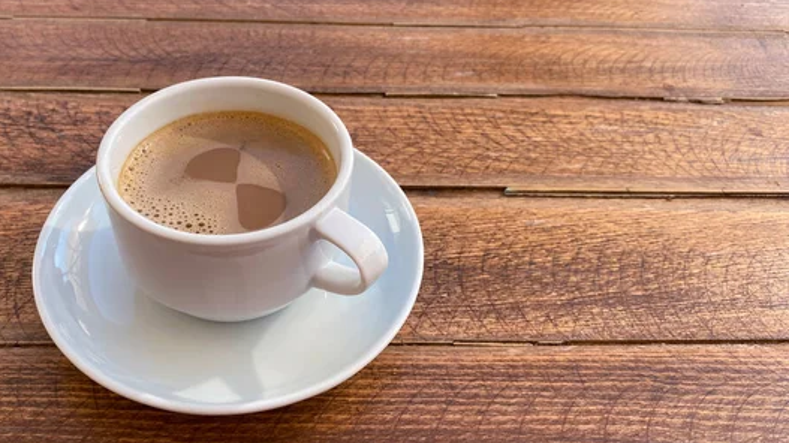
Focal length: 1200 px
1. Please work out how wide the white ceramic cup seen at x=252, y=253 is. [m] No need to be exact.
About 0.09 metres.
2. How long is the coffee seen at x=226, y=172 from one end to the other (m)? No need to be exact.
About 0.08 metres.
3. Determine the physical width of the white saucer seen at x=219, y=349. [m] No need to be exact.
About 0.14 metres.
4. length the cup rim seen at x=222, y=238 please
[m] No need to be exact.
About 0.09 metres.
